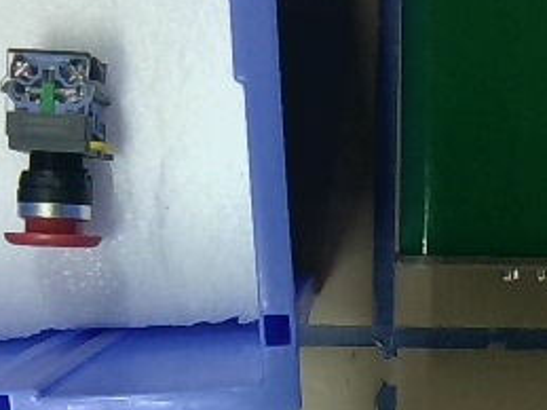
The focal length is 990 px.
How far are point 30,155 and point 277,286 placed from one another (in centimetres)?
14.8

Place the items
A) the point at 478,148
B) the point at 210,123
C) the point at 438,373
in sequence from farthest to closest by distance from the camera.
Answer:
the point at 438,373
the point at 210,123
the point at 478,148

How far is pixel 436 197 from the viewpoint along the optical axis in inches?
14.95

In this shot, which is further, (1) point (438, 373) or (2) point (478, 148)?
(1) point (438, 373)

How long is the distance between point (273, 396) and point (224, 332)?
0.304 feet

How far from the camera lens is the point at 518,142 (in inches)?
14.84

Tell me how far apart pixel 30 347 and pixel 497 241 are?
195mm

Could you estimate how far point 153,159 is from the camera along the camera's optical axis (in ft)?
1.378

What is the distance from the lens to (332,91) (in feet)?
1.500

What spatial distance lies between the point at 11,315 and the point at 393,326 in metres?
0.171

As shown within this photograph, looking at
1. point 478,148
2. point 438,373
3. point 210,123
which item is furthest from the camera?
point 438,373

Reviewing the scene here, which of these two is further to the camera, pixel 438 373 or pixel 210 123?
pixel 438 373

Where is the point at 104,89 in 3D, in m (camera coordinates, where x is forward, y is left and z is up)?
(0.421, 0.069, 0.047)

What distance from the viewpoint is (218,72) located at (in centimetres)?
41.5

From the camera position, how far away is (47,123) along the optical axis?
1.342ft

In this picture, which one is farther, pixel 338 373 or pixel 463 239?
pixel 338 373

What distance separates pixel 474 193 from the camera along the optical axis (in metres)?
0.379

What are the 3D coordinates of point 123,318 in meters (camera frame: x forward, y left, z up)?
(0.428, 0.064, -0.049)

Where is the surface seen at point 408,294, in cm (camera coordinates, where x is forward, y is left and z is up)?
(45.7, -6.3, -4.2)

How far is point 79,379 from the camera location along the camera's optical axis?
0.346 meters

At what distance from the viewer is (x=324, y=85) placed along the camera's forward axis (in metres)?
0.457

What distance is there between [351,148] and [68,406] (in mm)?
192

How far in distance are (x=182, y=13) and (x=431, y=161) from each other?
0.120 m
